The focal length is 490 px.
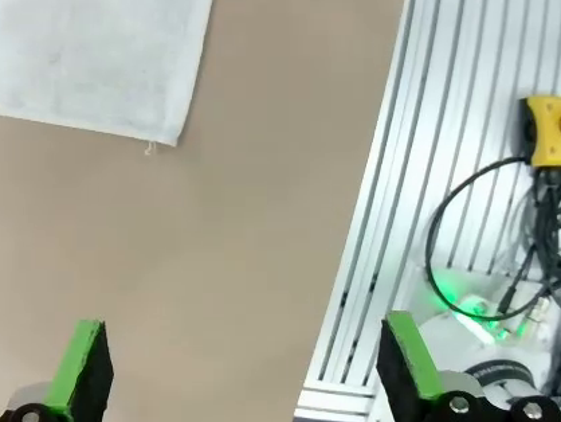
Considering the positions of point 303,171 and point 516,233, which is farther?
point 516,233

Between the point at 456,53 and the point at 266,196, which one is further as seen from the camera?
the point at 456,53

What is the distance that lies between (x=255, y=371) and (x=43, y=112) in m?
0.296

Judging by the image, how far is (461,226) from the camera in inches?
22.16

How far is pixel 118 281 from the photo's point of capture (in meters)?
0.404

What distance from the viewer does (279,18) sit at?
1.195 feet

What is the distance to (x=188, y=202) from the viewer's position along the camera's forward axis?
15.45 inches

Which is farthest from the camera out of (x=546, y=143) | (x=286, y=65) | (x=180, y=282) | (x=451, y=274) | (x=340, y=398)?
(x=340, y=398)

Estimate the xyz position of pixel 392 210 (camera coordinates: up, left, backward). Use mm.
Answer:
(0, -129, -551)

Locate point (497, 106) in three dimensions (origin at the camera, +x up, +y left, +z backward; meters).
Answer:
(0.121, -0.260, -0.534)

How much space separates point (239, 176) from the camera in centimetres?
39.1

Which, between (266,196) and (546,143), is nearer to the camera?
(266,196)

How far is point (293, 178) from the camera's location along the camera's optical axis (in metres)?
0.394

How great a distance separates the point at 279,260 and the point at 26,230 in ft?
0.735

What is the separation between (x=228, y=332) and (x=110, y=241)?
0.428 feet

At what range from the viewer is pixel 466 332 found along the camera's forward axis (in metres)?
0.528

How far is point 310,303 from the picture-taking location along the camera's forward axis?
42.0cm

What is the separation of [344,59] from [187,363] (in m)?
0.298

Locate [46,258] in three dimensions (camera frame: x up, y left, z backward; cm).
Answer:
(-4.4, 20.6, -39.5)

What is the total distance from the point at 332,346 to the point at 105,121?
0.384 metres

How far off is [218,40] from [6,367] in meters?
0.373

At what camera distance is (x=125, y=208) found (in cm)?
39.0

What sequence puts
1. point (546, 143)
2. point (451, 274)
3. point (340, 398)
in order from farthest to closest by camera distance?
point (340, 398), point (451, 274), point (546, 143)
